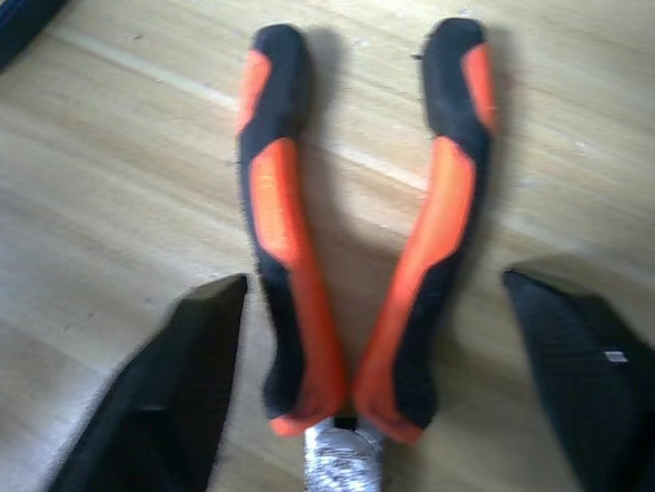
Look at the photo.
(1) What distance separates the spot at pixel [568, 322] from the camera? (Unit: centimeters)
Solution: 7.7 centimeters
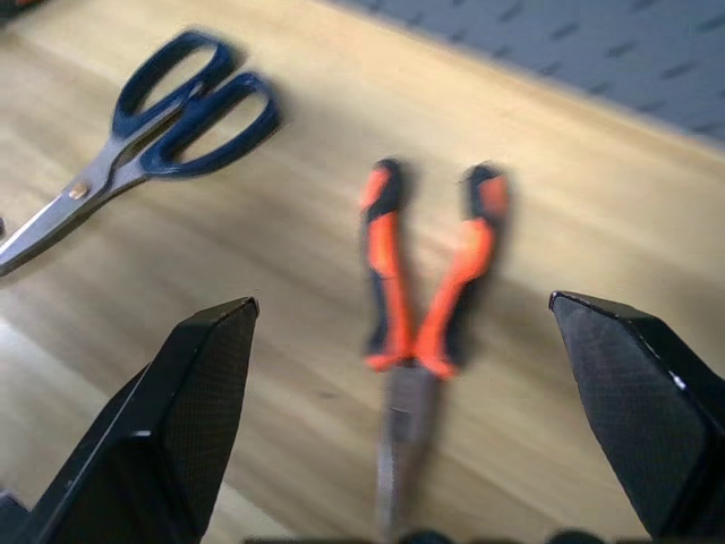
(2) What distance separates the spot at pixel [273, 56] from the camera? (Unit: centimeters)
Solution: 24.4 centimeters
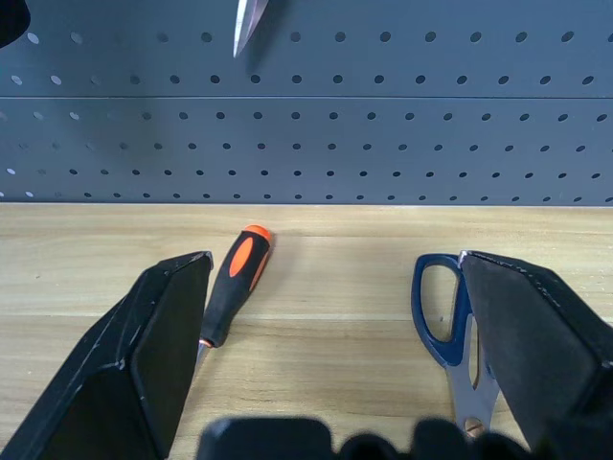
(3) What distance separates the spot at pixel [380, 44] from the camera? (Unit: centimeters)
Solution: 20.7 centimeters
